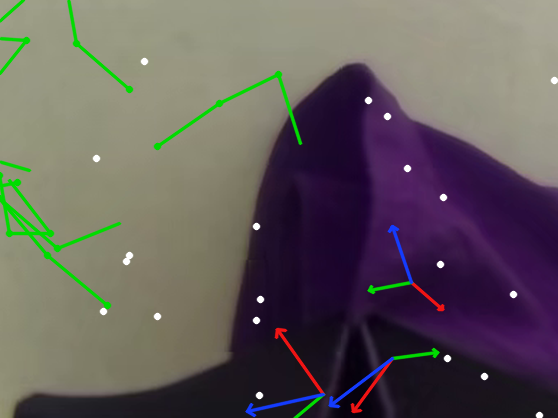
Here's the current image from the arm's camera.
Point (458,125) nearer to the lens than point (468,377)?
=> no
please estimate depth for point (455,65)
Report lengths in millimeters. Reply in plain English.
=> Point (455,65) sits about 198 millimetres away.
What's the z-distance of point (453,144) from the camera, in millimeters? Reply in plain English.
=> Roughly 178 millimetres from the viewpoint.
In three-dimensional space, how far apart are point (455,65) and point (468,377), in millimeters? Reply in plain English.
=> ~169 millimetres
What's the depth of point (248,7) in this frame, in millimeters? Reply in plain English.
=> Its depth is about 184 millimetres.
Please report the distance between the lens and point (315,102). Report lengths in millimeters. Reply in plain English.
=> Roughly 179 millimetres.
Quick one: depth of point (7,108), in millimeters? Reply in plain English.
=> Somewhere near 162 millimetres.
